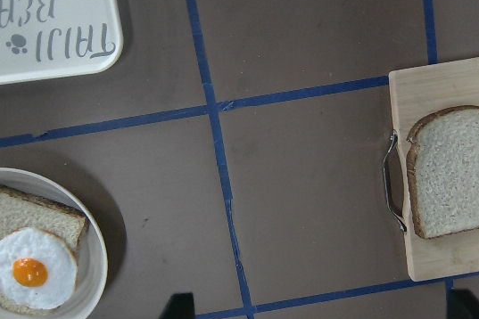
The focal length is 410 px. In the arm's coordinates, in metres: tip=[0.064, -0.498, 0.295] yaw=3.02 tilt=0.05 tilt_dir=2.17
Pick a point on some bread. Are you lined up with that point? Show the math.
Bread: pixel (457, 157)
Going straight down, the gripper lands at: (289, 168)
Gap right in the image ≈ 0.174 m
Gap up in the image ≈ 0.013 m
Image right, in the arm's axes = (cos(yaw), sin(yaw)) = (cos(3.02), sin(3.02)) = (-0.993, 0.121)
Image up, in the arm's axes = (-sin(yaw), cos(yaw)) = (-0.121, -0.993)
Move = gap right × image right + gap up × image up = 0.174 × (-0.993, 0.121) + 0.013 × (-0.121, -0.993) = (-0.174, 0.008) m
Goal = tip + move = (0.064, -0.498) + (-0.174, 0.008) = (-0.110, -0.490) m
Distance to move = √((-0.174)² + 0.008²) = 0.174 m
Lined up (within 0.02 m)? 0.174 ≥ 0.02, so no
